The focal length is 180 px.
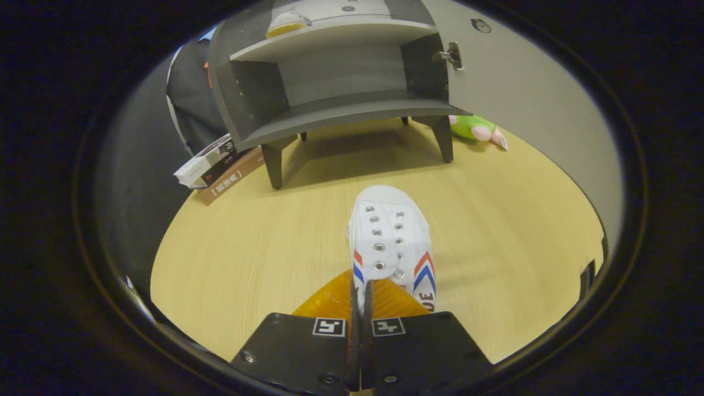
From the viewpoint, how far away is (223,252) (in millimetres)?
219

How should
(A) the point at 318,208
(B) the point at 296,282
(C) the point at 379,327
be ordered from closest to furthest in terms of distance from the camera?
1. (C) the point at 379,327
2. (B) the point at 296,282
3. (A) the point at 318,208

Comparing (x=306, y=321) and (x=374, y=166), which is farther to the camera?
(x=374, y=166)

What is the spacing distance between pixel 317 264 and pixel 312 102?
16.52 inches

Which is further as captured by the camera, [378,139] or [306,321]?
[378,139]

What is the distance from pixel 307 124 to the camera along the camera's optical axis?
219mm

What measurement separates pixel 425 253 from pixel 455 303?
7.1 centimetres

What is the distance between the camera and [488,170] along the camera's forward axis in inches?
10.63

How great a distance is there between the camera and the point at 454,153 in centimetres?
32.8

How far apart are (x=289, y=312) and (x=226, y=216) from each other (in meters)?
0.260

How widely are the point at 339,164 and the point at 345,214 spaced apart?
0.159 meters

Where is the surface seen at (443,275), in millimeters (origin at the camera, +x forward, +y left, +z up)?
(153, -86, -81)

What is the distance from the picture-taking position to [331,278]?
6.76 inches

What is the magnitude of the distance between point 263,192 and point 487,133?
498 millimetres

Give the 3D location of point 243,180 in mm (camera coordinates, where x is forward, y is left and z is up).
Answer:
(386, 284, 71)

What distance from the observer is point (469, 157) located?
31.1cm

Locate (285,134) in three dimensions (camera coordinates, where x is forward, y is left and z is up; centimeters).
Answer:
(22.3, 10.2, 11.5)

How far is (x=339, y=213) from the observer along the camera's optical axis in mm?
246

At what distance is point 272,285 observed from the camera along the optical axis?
17.1 cm

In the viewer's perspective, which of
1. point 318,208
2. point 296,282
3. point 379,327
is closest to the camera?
point 379,327

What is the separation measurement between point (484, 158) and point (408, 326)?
15.19 inches

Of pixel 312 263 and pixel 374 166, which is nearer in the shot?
pixel 312 263

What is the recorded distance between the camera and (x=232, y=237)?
9.52 inches
